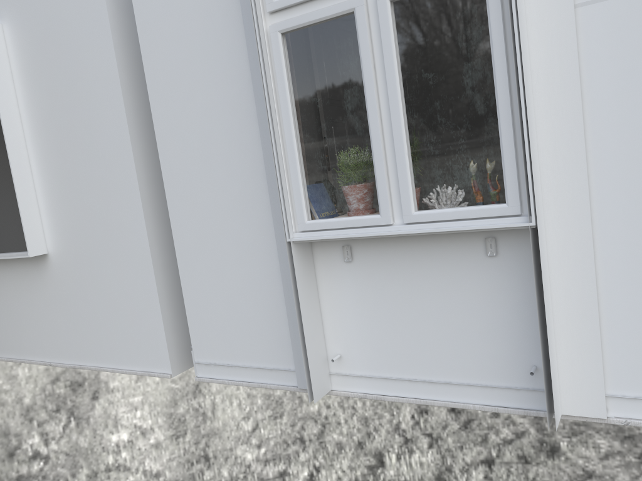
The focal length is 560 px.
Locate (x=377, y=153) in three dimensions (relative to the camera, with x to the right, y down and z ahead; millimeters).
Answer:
(235, -351, 2300)

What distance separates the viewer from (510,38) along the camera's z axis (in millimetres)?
1990

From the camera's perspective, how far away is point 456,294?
2.38m

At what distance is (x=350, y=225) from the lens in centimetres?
242

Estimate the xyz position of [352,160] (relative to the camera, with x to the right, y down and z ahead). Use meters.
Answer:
(0.14, -0.34, 2.39)

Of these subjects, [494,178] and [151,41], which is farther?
[151,41]

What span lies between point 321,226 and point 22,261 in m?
2.59

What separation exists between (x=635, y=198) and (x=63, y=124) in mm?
3167

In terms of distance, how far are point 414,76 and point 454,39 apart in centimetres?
20

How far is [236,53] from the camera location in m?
2.73

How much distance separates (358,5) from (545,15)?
2.32 ft

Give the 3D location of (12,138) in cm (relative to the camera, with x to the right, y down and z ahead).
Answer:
(-201, -66, 363)

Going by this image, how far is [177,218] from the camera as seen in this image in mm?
3125

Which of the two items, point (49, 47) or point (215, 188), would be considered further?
point (49, 47)

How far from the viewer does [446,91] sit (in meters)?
2.14

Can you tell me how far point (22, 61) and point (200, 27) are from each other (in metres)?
1.51

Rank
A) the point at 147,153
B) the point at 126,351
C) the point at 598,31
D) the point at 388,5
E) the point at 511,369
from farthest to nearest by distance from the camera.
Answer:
the point at 126,351, the point at 147,153, the point at 511,369, the point at 388,5, the point at 598,31

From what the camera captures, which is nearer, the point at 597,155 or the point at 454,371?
the point at 597,155

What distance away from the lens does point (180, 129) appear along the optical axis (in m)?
3.00

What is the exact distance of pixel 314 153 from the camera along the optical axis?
2477 millimetres

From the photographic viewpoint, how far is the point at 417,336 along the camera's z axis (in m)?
2.51

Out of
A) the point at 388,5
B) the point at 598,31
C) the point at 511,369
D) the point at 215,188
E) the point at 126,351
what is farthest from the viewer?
the point at 126,351

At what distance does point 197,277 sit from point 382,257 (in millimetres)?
1148
